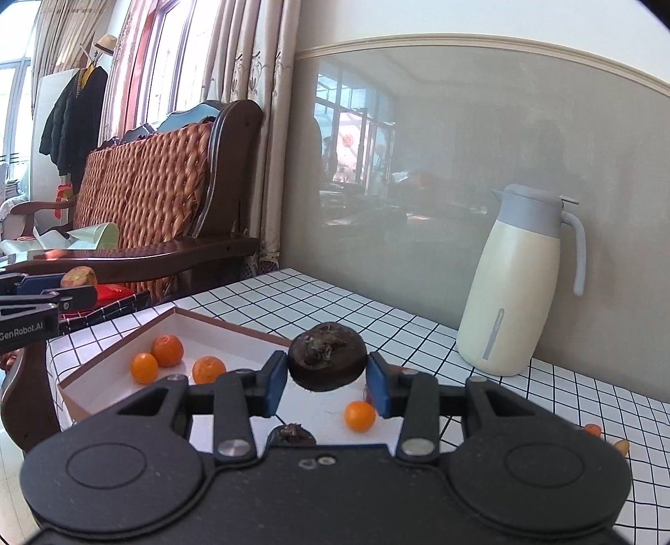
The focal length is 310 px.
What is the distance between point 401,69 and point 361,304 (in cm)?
49.1

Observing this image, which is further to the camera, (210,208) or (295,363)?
(210,208)

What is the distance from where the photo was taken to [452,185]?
20.52 inches

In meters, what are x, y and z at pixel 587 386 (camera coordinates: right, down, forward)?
(0.435, 0.171, 0.367)

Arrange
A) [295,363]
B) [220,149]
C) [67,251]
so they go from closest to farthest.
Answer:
1. [295,363]
2. [67,251]
3. [220,149]

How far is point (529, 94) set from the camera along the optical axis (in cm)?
38.5

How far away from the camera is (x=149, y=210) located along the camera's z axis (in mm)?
762

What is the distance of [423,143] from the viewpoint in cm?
53.3

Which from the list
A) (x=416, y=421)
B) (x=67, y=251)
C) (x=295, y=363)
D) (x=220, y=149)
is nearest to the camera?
(x=416, y=421)

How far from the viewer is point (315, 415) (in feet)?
1.026

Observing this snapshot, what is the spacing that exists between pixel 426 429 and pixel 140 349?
0.374 m

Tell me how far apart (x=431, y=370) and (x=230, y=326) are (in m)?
0.281

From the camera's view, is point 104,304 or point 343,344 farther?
point 104,304

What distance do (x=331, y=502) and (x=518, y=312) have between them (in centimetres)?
41.6

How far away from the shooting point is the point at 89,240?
0.855m

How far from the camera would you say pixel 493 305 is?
39.0 centimetres

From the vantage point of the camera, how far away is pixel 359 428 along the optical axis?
287 mm

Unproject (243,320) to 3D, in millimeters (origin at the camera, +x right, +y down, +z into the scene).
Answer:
(-137, 57, 491)

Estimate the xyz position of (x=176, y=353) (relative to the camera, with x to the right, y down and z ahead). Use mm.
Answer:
(-185, 83, 343)

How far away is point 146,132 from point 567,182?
131.8 cm

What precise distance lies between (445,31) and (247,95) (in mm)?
511

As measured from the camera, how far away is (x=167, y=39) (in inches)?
51.60
